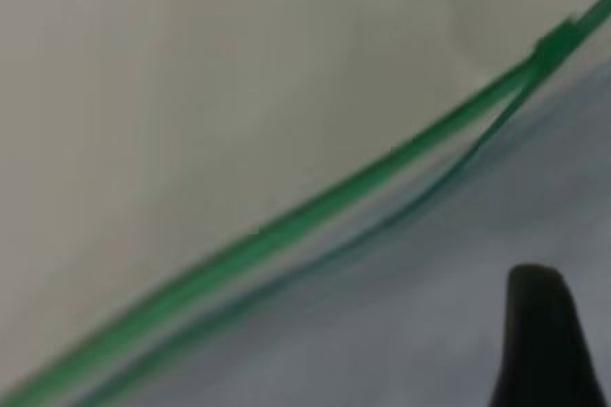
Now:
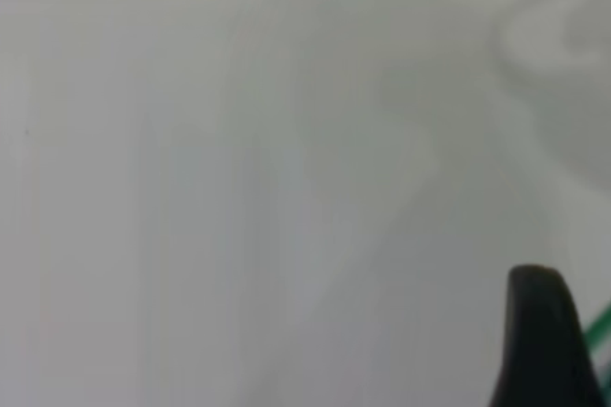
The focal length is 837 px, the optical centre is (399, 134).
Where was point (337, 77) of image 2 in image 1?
out of view
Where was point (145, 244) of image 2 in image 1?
[78, 69]
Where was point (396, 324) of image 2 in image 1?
[296, 169]
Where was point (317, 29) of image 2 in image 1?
out of view
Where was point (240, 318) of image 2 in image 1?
[157, 145]
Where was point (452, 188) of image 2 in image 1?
[365, 65]
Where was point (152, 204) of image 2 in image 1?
[90, 35]
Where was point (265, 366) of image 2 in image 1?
[173, 189]
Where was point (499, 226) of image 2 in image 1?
[398, 103]
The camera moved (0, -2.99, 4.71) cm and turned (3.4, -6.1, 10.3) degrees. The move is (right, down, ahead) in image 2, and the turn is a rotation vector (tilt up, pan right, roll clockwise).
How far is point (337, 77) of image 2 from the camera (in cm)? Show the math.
Same point in image 1: out of view, so can't triangulate
Depth by eye ≈ 35.2 cm
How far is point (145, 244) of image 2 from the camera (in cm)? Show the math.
Same point in image 1: (78, 69)
Lens distortion: small
With the camera's turn undone = (78, 69) rotated by (-3.4, 6.1, -10.3) degrees = (175, 168)
Disparity in y = 168 - 244 = -76 px
Pixels from centre = 168 - 134 = 34 px
Depth = (focal length × move down - pixels from centre × move ahead) / disparity = (837 × (-2.99) - 34 × 4.71) / (-76) = (-2502.63 - 160.14) / (-76) = -2662.77 / (-76) = 35.0 cm
